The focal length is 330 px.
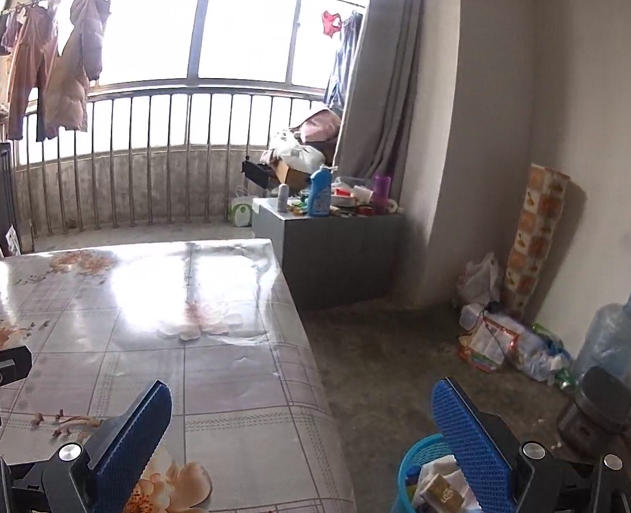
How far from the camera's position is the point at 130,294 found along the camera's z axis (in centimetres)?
42.6

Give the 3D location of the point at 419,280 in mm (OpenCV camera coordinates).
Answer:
(474, 101, 1420)

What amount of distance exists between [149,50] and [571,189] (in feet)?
9.22

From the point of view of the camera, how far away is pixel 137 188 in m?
2.11

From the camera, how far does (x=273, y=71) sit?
7.516ft

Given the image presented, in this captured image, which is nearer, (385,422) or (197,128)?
(385,422)

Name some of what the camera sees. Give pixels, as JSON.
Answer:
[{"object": "water jug", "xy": [611, 338]}]

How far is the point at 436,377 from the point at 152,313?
952 millimetres

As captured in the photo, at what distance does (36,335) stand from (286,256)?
0.93m

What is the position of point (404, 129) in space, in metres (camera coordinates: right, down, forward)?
(0.429, -0.626, 1.451)

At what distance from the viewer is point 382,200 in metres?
1.35

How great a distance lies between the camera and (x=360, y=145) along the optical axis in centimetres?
150.0

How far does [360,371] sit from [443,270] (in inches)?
27.44

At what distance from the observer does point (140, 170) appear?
206.9 cm

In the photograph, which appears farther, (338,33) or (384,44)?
(338,33)

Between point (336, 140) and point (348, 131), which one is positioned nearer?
point (348, 131)

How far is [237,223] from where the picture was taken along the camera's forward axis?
7.721ft

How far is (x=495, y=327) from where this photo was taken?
1156mm
